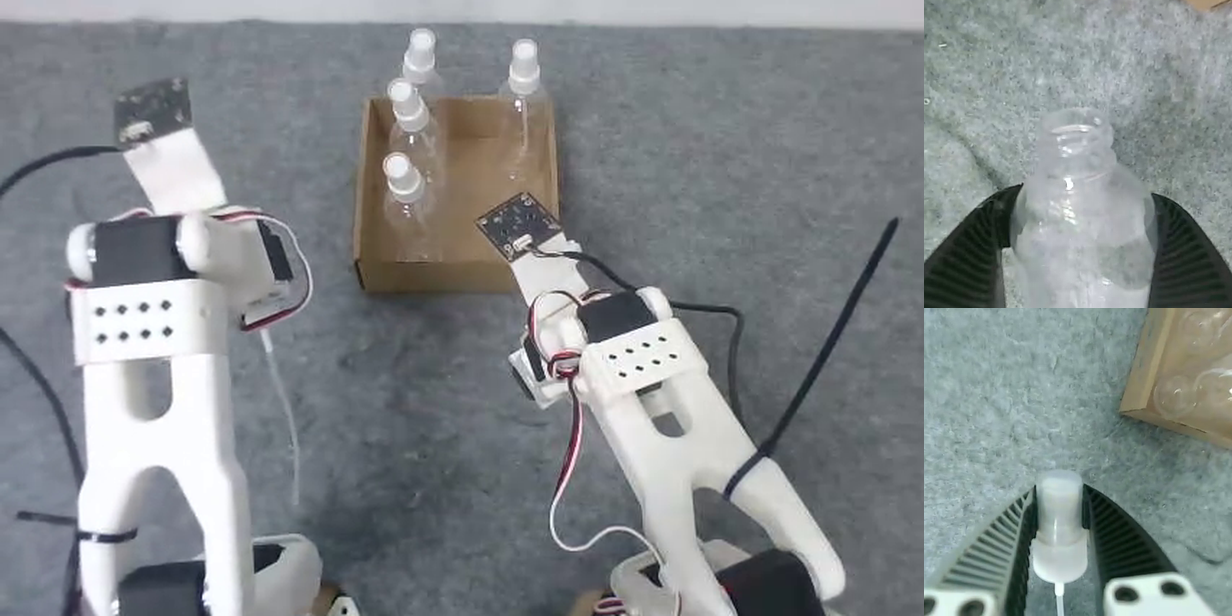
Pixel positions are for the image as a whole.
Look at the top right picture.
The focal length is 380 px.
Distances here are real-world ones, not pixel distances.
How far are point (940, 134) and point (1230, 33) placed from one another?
12.9cm

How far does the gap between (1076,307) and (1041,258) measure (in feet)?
0.060

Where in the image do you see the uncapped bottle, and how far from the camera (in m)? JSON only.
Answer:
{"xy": [1074, 166], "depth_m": 0.118}

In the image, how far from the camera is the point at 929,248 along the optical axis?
17.7cm

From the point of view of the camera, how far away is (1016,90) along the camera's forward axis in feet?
0.531

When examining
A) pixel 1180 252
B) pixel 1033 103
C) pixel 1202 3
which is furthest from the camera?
pixel 1033 103

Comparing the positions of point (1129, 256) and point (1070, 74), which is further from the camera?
point (1070, 74)

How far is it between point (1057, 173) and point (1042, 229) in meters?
0.017

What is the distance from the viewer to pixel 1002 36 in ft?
0.514

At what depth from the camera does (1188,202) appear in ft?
0.574

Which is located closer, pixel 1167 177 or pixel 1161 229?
pixel 1161 229

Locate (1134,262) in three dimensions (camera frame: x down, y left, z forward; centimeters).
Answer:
(3.2, -1.7, 11.6)

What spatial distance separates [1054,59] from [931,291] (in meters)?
0.102

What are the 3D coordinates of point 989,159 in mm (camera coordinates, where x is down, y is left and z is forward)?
(2, 38, 169)

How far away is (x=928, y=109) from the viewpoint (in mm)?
163

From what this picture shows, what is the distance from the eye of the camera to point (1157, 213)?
12.0 centimetres

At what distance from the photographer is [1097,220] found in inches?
4.55

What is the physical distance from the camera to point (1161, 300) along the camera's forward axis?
8.7cm
